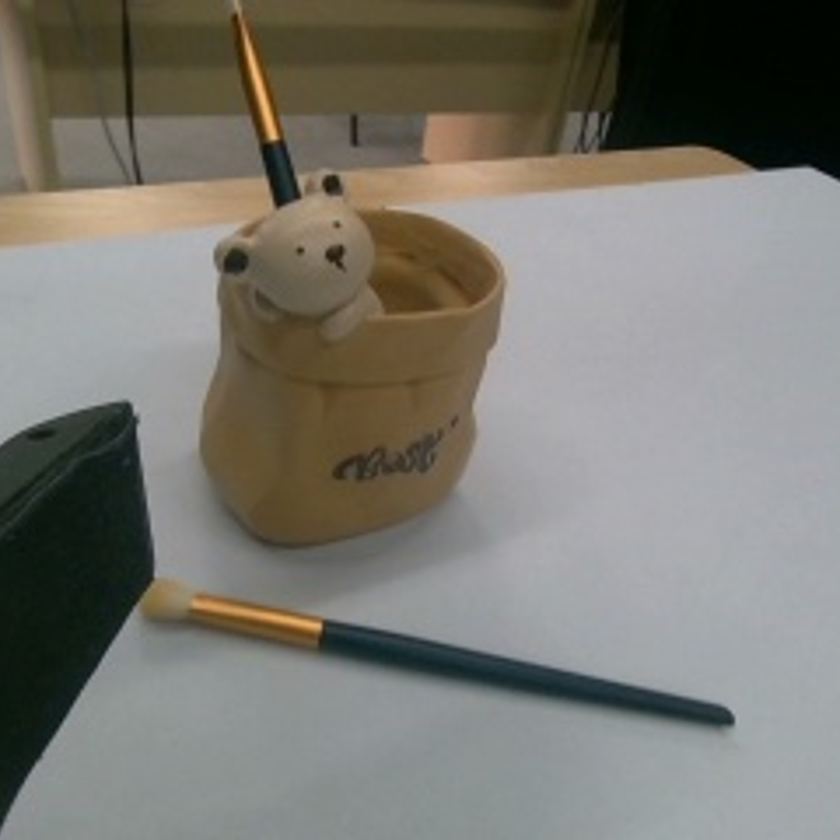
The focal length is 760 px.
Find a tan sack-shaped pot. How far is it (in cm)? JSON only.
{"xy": [337, 414], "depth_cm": 19.5}
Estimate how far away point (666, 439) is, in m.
0.297
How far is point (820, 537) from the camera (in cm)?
26.4
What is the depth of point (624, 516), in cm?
25.8
